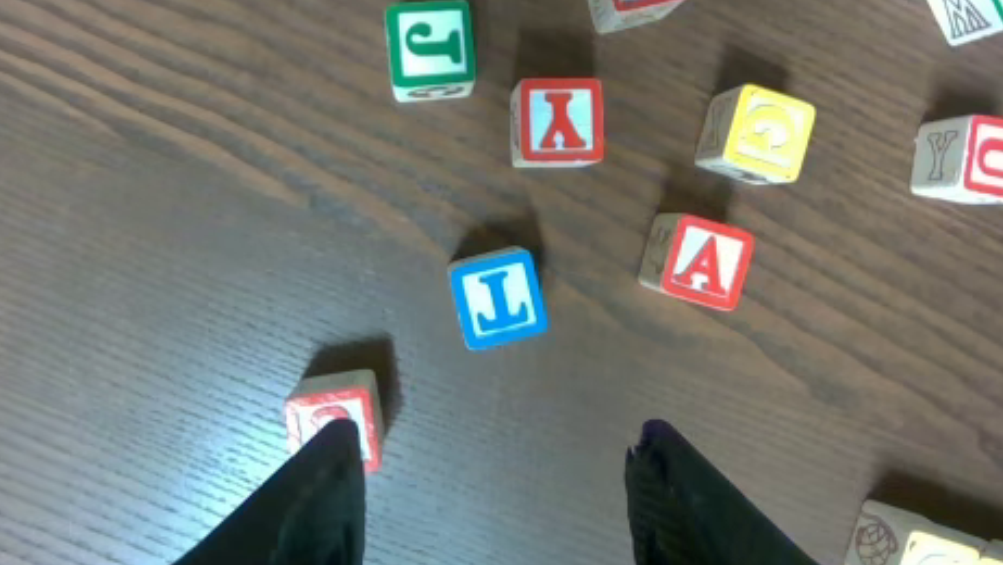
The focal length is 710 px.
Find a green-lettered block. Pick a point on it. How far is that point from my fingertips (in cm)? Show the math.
Where the fingertips would meet: at (484, 461), depth ≈ 9.5 cm
Green-lettered block: at (426, 24), depth ≈ 25.0 cm
Ahead = object depth − fingertip depth = 25.0 − 9.5 = 15.5 cm
Right of the fingertips ≈ -2.2 cm
Down from the fingertips ≈ -10.0 cm
Distance = √(ahead² + right² + down²) = √(15.5² + (-2.2)² + (-10.0)²) = 18.6 cm
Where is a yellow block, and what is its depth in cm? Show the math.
Position in the image: (773, 116)
Edges: (756, 173), (782, 94)
Apparent size = √((782 − 756)² + (173 − 94)²) = 83 px
Actual size ≈ 3.1 cm
Distance = focal length × actual size ÷ apparent size = 710 × 3.1 ÷ 83 = 26.5 cm
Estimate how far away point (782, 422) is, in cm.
29.3
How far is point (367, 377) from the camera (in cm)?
26.7
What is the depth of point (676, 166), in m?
0.29
